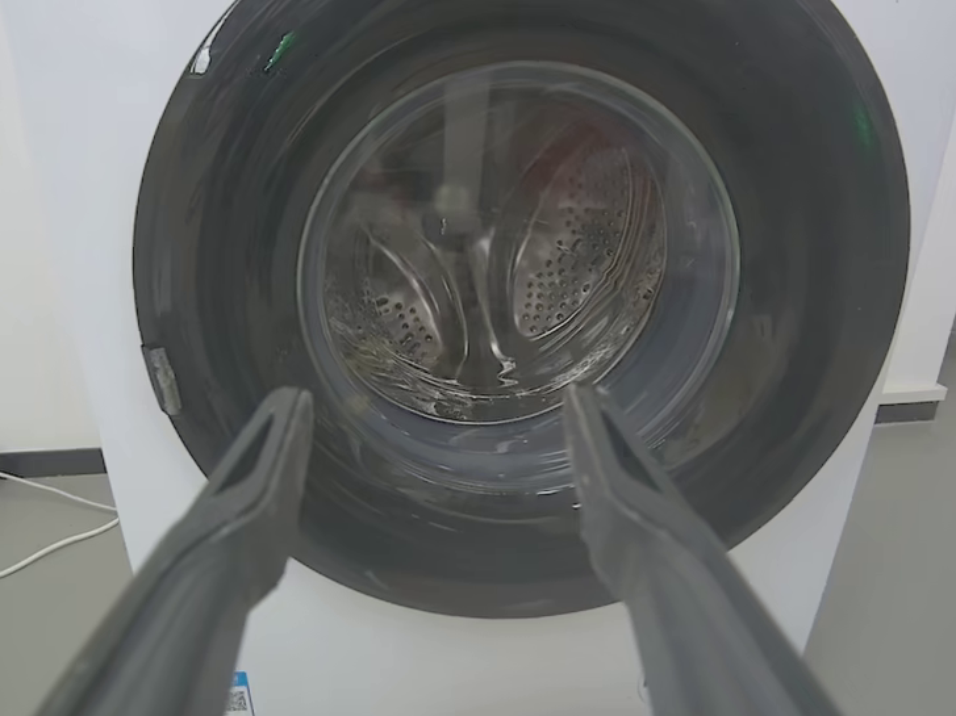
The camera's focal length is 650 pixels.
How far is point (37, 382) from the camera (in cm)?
107.5
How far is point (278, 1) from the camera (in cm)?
34.0
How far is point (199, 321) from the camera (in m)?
0.414
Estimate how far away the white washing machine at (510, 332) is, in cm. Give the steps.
Actual size ≈ 54.9 cm
Opposite edges: (74, 332), (892, 332)
Size in pixels = 892 - 74 = 818 px
Depth = focal length × actual size / size in pixels = 650 × 54.9 / 818 = 43.6 cm
